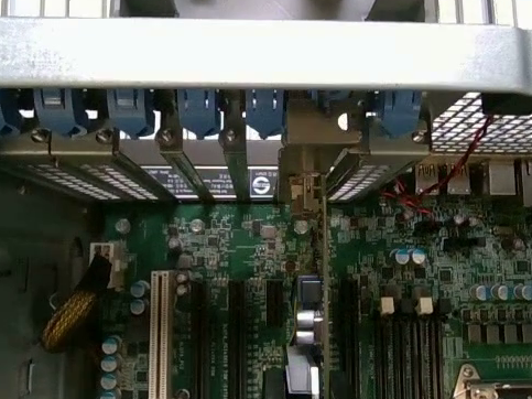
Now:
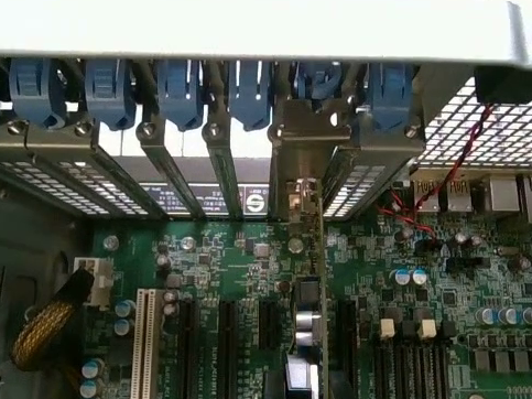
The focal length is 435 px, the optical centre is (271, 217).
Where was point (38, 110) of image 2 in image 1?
[62, 122]
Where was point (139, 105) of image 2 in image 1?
[157, 112]
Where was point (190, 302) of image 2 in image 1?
[200, 282]
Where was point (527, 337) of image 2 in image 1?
[516, 311]
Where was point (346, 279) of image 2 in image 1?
[348, 258]
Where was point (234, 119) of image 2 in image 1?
[249, 127]
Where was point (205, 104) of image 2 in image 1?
[221, 111]
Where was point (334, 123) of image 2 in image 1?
[343, 126]
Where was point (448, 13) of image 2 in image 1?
[460, 41]
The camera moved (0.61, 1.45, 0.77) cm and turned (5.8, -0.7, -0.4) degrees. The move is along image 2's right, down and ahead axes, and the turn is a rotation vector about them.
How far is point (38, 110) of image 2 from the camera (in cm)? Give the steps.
In image 1: (62, 122)
Lens distortion: small
Corrected for the turn = (62, 122) rotated by (-5.8, 0.7, 0.4) degrees = (72, 166)
Parallax in y = 166 - 110 = 56 px
Pixels from centre = 166 - 217 = -51 px
Depth = (focal length × move down - pixels from centre × move ahead) / parallax = (435 × 1.45 - (-51) × 0.77) / 56 = (630.75 - (-39.27)) / 56 = 670.02 / 56 = 12.0 cm
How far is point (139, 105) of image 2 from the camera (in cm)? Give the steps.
In image 1: (157, 112)
Lens distortion: small
Corrected for the turn = (157, 112) rotated by (-5.8, 0.7, 0.4) degrees = (165, 157)
Parallax in y = 157 - 105 = 52 px
Pixels from centre = 157 - 217 = -60 px
Depth = (focal length × move down - pixels from centre × move ahead) / parallax = (435 × 1.45 - (-60) × 0.77) / 52 = (630.75 - (-46.2)) / 52 = 676.95 / 52 = 13.0 cm
